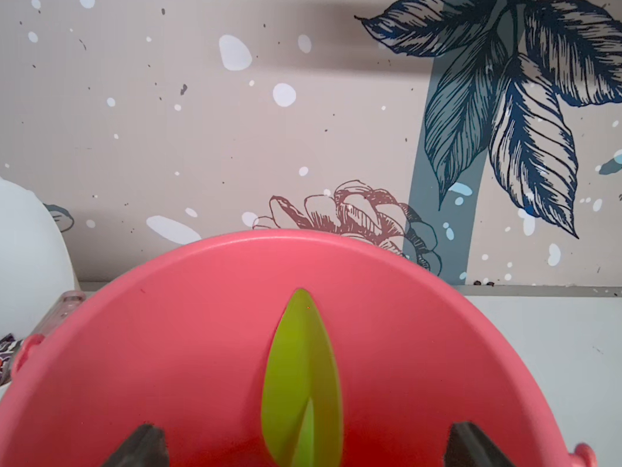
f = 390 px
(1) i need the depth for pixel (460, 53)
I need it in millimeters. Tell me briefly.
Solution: Pixel (460, 53) is at a depth of 395 mm.
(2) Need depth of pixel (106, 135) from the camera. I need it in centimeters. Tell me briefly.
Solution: Pixel (106, 135) appears at a camera distance of 41.2 cm.
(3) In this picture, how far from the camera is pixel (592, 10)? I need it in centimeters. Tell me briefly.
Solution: Seen from the camera, pixel (592, 10) lies at a depth of 38.2 cm.
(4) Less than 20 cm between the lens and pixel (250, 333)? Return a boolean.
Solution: false
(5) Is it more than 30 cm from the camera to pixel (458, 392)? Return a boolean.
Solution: false
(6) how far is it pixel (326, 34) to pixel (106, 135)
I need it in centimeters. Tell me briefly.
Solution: The real-world distance between pixel (326, 34) and pixel (106, 135) is approximately 24.8 cm.
